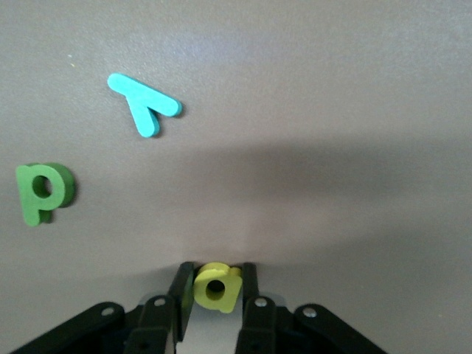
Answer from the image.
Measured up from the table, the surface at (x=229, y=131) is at 0 mm.
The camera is 144 mm above the table.
